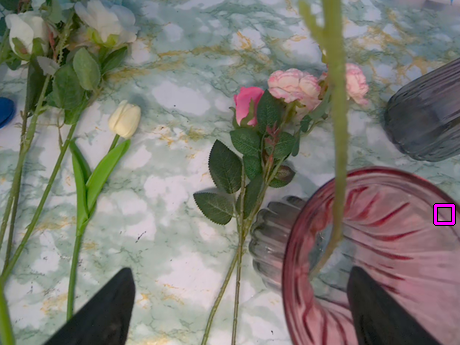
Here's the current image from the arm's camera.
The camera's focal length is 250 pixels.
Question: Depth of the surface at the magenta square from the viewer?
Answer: 12.4 cm

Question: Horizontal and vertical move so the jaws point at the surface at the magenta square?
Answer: 10.3 cm to the right; 0.1 cm up

